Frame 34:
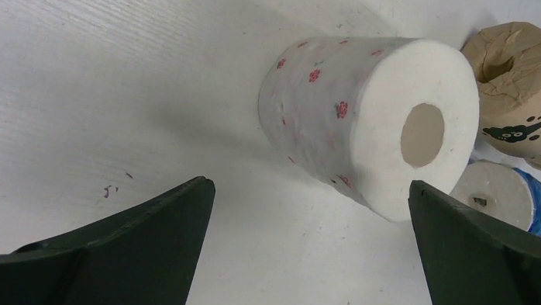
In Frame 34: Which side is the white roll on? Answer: right
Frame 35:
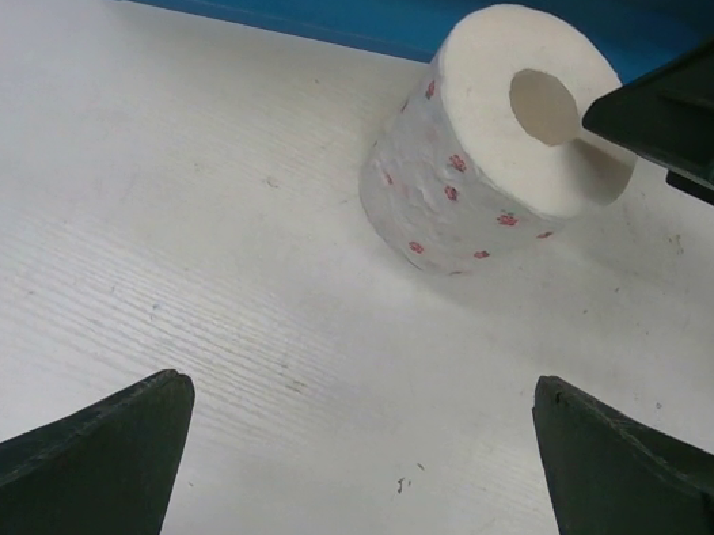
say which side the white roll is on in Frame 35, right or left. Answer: right
